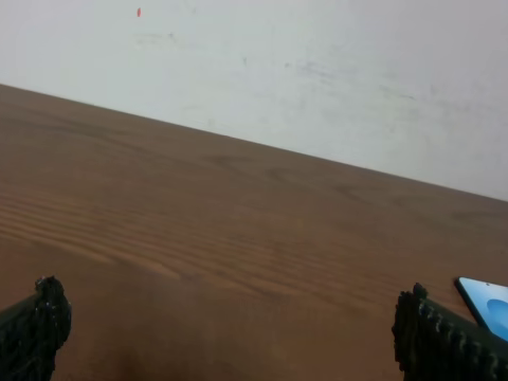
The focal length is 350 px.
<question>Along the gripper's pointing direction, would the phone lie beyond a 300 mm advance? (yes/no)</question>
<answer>no</answer>
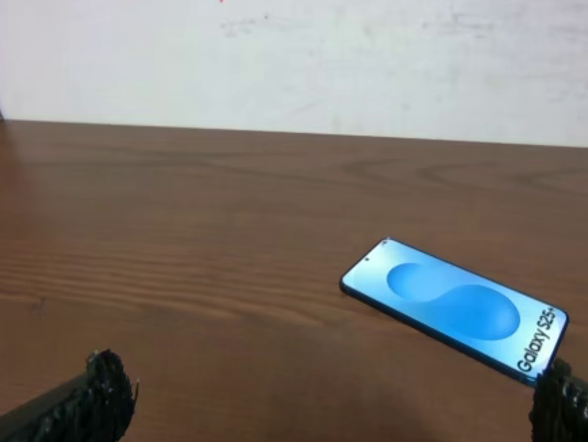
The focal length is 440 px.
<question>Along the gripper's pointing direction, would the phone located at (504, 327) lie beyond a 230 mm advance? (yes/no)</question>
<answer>no</answer>
